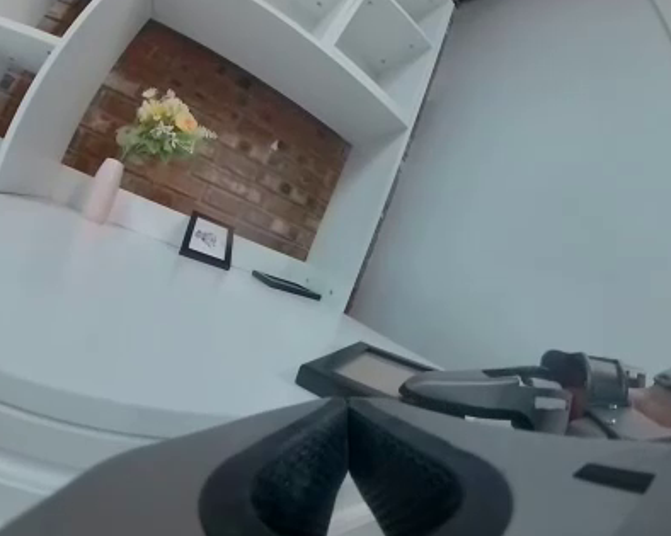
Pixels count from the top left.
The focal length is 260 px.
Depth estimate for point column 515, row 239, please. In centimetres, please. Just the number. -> 61.4
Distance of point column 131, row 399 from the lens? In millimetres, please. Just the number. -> 90
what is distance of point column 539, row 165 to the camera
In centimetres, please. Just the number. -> 60.0
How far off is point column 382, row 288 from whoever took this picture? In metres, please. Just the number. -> 0.945
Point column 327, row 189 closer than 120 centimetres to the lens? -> yes
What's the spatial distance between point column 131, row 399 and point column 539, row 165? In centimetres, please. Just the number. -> 92.3
